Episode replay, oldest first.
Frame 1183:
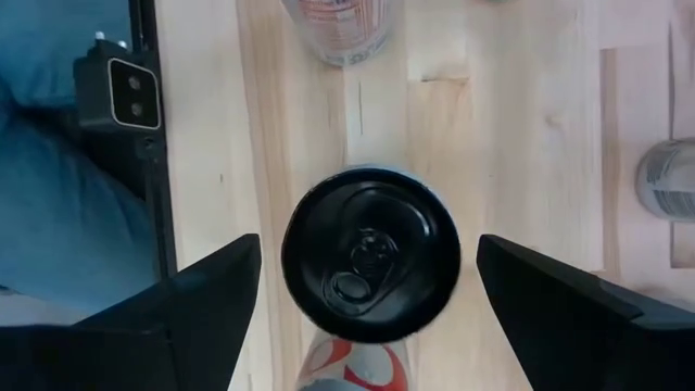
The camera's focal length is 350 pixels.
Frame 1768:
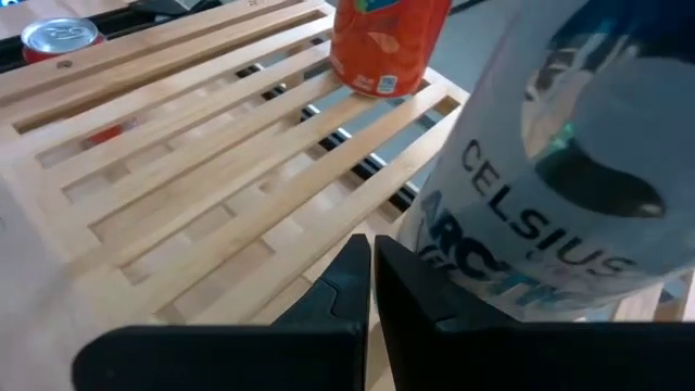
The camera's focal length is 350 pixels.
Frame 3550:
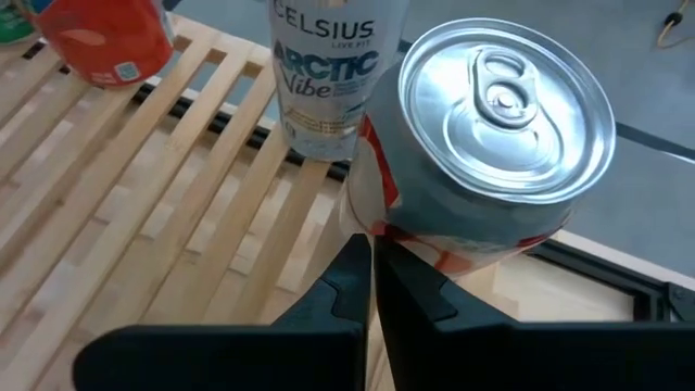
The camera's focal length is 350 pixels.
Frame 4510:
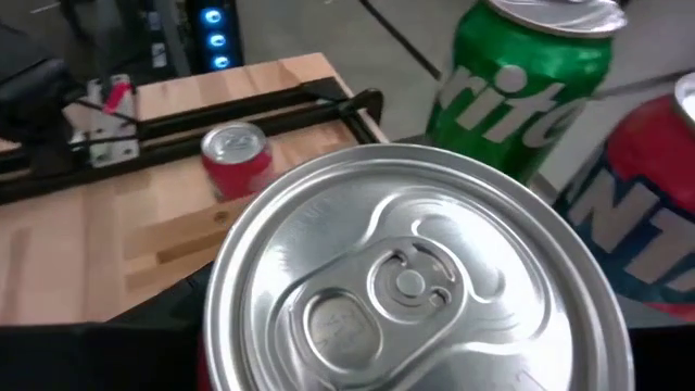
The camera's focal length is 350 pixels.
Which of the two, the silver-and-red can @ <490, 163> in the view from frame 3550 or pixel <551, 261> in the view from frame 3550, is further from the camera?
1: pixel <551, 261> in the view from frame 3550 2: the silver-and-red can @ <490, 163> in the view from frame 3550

1

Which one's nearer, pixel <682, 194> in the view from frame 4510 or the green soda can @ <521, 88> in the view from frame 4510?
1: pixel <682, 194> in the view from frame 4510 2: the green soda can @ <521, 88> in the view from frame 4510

1

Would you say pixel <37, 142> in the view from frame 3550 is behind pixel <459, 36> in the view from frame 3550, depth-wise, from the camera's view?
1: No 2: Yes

2

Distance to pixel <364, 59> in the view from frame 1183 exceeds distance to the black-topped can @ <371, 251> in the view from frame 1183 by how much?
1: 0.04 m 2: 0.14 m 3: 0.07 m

2

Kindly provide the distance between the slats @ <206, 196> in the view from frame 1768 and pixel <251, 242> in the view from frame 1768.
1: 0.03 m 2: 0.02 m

1

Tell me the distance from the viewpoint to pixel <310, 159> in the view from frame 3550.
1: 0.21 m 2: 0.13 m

1

